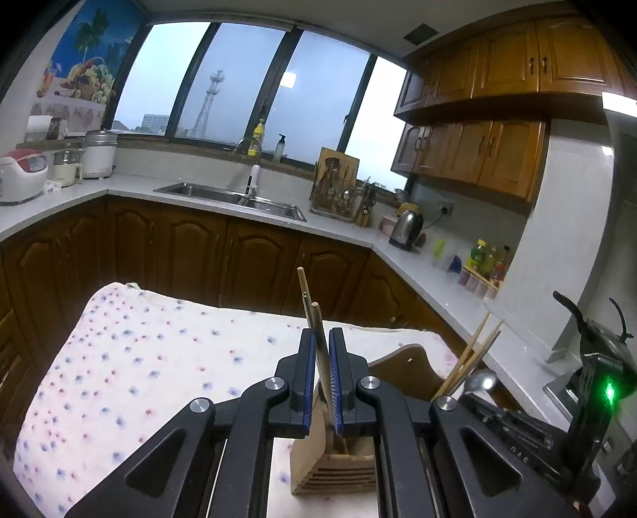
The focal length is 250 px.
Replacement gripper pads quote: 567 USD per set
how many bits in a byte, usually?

8 bits

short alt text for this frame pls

Gripper reaching toward a wooden utensil holder

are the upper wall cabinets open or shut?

The upper cabinets are shut.

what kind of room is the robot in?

It's in a kitchen.

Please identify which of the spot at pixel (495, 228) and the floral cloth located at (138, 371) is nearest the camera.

floral cloth located at (138, 371)

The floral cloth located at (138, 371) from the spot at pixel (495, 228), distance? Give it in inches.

58.8

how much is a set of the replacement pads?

567 USD

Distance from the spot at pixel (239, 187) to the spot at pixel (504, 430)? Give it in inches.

65.0

